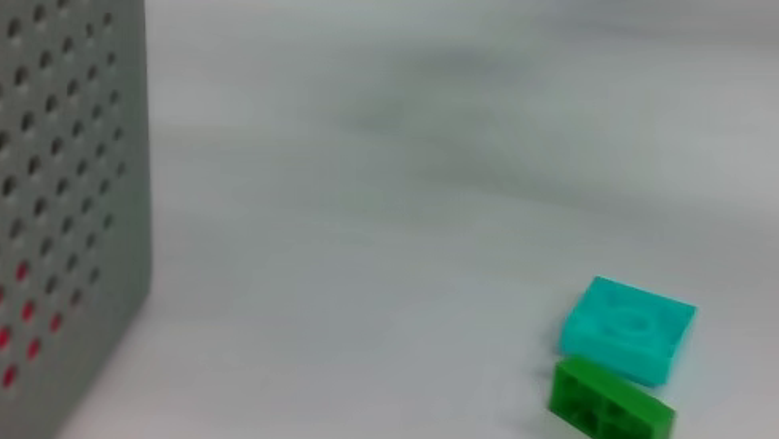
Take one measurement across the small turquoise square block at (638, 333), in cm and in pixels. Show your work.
True span ≈ 3.1 cm
Opposite edges: (574, 308), (679, 350)
Apparent span = √((679 − 574)² + (350 − 308)²) = 113 px
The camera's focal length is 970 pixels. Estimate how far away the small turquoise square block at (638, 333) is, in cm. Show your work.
Distance from the camera = focal length × true span / apparent span = 970 × 3.1 / 113 = 26.6 cm
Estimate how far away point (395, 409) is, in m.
0.265
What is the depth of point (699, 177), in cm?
39.7
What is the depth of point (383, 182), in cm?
38.4
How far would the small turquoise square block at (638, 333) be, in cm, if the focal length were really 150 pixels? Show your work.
Distance from the camera = focal length × true span / apparent span = 150 × 3.1 / 113 = 4.1 cm
